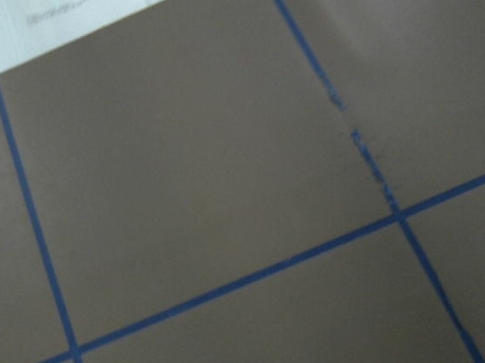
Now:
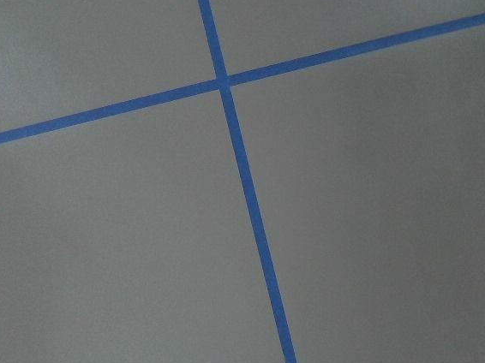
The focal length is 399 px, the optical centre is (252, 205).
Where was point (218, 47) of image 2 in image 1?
[70, 325]
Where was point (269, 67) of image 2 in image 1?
[110, 335]
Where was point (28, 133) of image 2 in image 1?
out of view
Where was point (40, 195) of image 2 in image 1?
out of view
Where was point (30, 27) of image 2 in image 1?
out of view
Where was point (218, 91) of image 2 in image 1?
[71, 359]
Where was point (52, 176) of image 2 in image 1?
out of view
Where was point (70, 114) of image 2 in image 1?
out of view
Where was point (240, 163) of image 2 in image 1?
out of view
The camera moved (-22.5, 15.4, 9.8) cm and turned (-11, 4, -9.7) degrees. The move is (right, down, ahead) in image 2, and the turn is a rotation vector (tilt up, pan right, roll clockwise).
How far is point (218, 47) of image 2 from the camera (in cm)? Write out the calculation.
Same point in image 1: (70, 325)
Lens distortion: small
Without the rotation = (70, 325) rotated by (11, -4, 9.7) degrees = (30, 214)
Shift in x = 30 - 218 = -188 px
Pixels from centre = 30 - 252 = -222 px
Depth = (focal length * move right - pixels from centre * move ahead) / shift = (399 * (-22.5) - (-222) * 9.8) / (-188) = (-8977.5 - (-2175.6)) / (-188) = -6801.9 / (-188) = 36.2 cm
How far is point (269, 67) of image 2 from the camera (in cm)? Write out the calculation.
Same point in image 1: (110, 335)
Lens distortion: small
Without the rotation = (110, 335) rotated by (11, -4, 9.7) degrees = (70, 230)
Shift in x = 70 - 269 = -199 px
Pixels from centre = 70 - 252 = -182 px
Depth = (focal length * move right - pixels from centre * move ahead) / shift = (399 * (-22.5) - (-182) * 9.8) / (-199) = (-8977.5 - (-1783.6)) / (-199) = -7193.9 / (-199) = 36.2 cm
